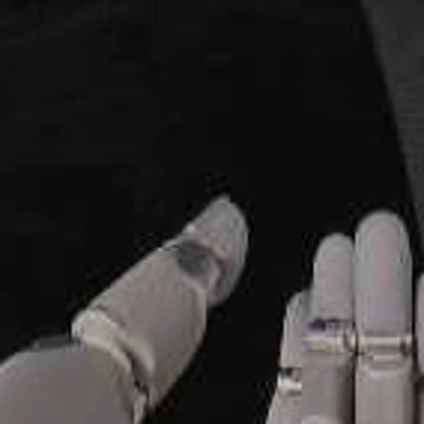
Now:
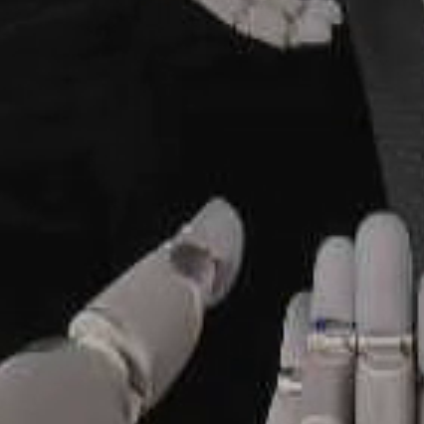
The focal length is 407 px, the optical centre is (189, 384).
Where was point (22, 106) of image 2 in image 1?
[40, 115]
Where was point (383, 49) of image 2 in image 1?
[409, 57]
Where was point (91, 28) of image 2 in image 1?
[106, 36]
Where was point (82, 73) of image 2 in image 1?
[99, 81]
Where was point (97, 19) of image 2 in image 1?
[112, 27]
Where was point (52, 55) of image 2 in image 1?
[68, 64]
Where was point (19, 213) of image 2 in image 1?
[39, 222]
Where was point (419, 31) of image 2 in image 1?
out of view
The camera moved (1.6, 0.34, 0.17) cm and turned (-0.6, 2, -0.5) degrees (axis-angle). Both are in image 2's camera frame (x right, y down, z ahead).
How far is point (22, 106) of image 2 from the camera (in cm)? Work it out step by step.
Same point in image 1: (40, 115)
Lens distortion: too large to triangulate
Depth ≈ 88.8 cm
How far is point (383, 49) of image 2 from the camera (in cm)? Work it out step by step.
Same point in image 1: (409, 57)
Lens distortion: too large to triangulate
Depth ≈ 29.5 cm
